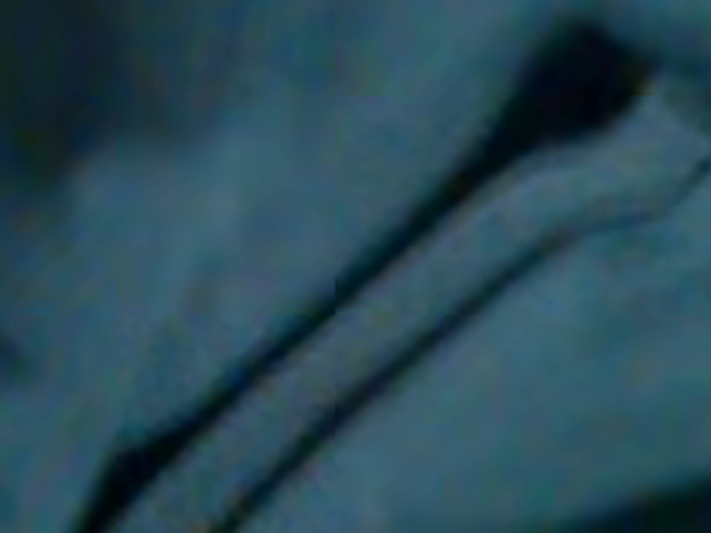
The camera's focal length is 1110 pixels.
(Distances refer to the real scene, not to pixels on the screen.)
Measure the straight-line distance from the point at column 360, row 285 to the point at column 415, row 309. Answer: 0.010 m
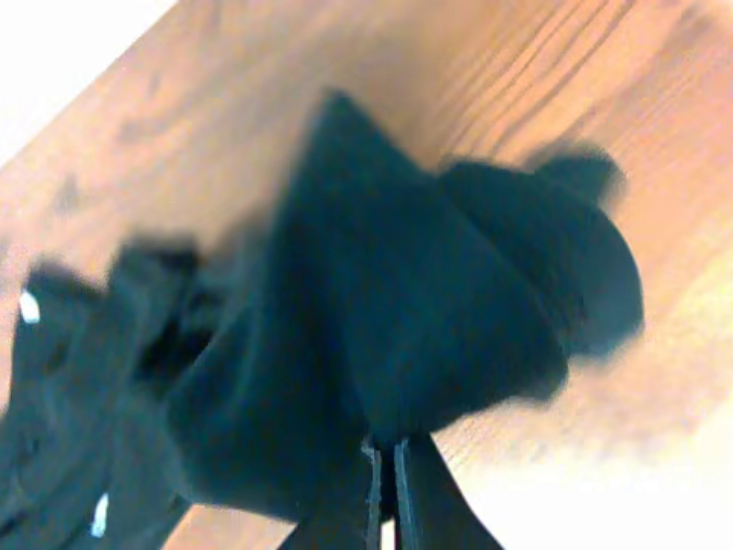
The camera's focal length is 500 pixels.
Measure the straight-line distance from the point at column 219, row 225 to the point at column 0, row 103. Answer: 0.198 m
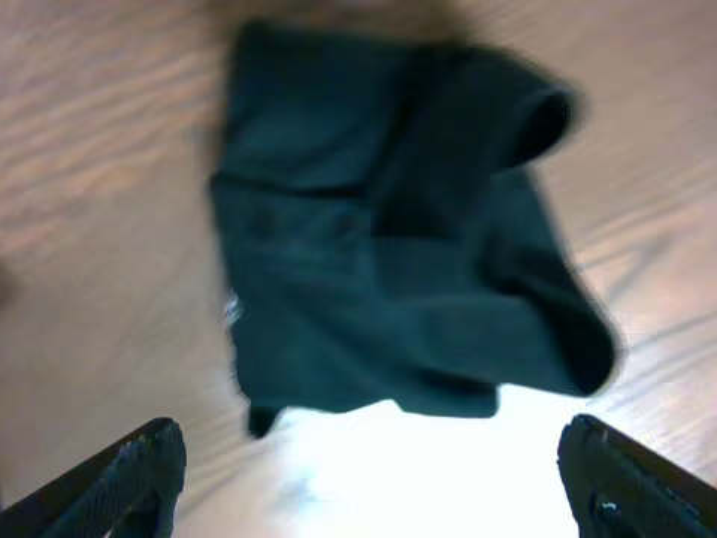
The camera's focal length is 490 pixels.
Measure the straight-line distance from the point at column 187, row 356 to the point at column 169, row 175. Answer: 0.107 m
